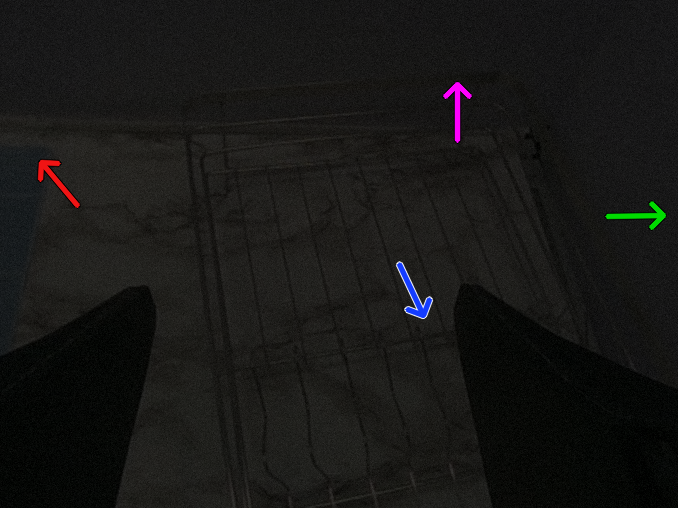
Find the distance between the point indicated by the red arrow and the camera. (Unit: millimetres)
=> 575
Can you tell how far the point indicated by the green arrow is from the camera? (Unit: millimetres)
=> 521
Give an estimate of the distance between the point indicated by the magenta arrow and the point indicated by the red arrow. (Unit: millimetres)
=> 402
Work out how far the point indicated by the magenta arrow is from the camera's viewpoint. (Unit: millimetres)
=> 564
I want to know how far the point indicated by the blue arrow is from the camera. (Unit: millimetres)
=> 549
